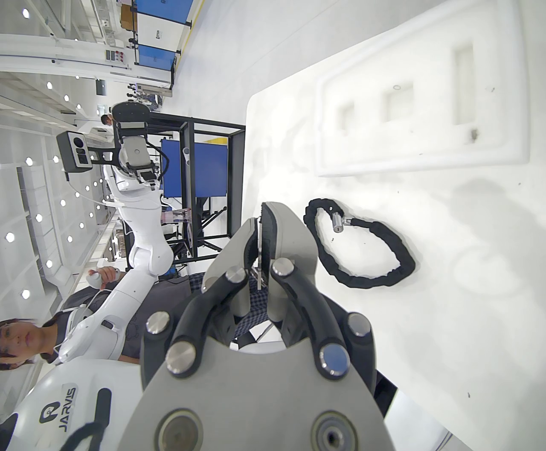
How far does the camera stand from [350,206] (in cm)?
41.0

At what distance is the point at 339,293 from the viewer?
0.453 m

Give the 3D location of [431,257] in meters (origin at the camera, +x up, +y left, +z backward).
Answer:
(-0.058, -0.250, -0.293)

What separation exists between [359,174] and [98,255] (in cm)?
740.0

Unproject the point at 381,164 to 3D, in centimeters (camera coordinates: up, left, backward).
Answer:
(8.5, -18.3, -31.2)

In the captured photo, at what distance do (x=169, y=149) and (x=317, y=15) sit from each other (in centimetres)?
161.2

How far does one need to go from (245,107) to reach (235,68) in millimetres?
590

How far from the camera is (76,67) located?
13.306 feet

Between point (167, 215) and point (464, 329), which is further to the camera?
point (167, 215)

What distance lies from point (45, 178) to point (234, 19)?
5630 millimetres

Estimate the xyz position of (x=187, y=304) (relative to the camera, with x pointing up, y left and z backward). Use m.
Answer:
(-0.032, 0.029, -0.076)

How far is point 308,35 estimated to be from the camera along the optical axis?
124.8 cm

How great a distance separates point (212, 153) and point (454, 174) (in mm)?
2070

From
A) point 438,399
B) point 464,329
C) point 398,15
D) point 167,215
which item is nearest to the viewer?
point 464,329

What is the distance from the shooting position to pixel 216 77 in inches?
104.55

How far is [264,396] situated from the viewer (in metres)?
0.049

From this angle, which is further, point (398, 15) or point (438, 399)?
point (398, 15)

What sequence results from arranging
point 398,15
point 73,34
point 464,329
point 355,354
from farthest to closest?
point 73,34
point 398,15
point 464,329
point 355,354

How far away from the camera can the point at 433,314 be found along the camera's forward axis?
0.294 metres

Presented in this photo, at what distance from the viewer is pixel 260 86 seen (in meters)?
1.761

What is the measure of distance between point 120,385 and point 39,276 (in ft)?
19.643

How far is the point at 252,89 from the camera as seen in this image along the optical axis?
1891 mm

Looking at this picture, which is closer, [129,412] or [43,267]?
[129,412]
